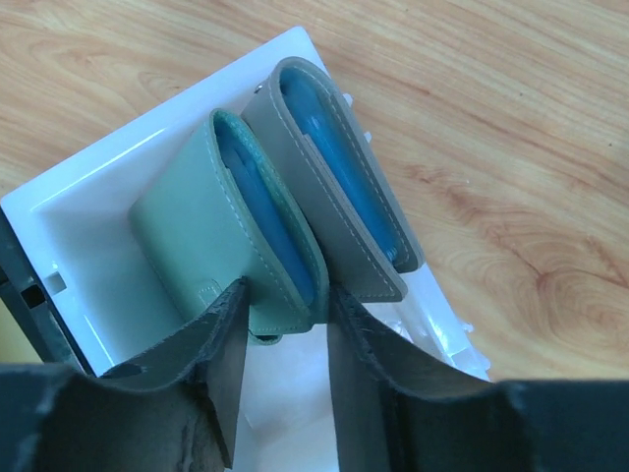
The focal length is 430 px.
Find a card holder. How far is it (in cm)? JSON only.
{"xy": [218, 223], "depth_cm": 13.9}
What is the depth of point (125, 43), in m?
0.217
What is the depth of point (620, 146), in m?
0.205
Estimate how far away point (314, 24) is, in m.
0.209
